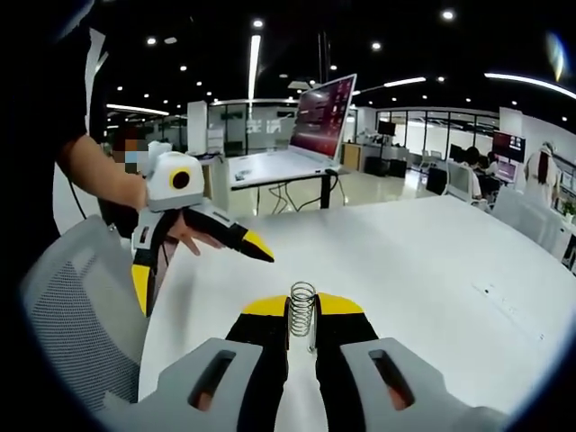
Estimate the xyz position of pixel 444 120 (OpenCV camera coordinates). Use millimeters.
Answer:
(4372, -2733, 3838)

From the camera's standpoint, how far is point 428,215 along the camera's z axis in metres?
0.557

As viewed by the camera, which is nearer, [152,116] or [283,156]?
[283,156]

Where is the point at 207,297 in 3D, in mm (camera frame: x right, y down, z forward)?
(-141, 135, 262)

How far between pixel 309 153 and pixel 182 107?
581.8cm

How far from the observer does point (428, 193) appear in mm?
3486

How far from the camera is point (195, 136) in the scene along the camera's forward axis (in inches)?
183.58

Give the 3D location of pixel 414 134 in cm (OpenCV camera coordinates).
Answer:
(369.2, -243.7, 473.9)

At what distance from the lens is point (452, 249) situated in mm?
359

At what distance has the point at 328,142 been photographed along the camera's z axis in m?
0.452

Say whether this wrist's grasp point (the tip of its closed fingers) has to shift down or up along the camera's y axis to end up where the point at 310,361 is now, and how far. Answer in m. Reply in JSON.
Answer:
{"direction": "down", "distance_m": 0.112}

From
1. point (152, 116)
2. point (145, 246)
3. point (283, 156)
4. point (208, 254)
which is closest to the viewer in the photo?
point (145, 246)

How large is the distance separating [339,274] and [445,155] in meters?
5.899

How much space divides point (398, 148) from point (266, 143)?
376.0 centimetres

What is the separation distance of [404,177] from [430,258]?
510.0cm

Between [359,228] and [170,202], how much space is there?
0.433 metres

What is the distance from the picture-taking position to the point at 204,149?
4.856m

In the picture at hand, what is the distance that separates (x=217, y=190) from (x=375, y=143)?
4.215 metres

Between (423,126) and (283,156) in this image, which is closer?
(283,156)

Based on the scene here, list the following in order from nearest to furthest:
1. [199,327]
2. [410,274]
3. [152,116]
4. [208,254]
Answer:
1. [199,327]
2. [410,274]
3. [208,254]
4. [152,116]

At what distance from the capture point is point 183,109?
429.8cm

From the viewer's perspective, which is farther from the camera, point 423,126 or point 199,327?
point 423,126

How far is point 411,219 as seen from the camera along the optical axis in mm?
531

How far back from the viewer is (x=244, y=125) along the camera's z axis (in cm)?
509.2

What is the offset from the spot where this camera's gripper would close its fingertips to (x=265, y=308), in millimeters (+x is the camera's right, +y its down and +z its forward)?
(-20, -13, -37)

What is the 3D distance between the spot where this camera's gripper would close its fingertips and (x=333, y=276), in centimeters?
20.8

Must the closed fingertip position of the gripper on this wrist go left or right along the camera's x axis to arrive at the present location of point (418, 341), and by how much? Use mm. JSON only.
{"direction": "right", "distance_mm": 163}
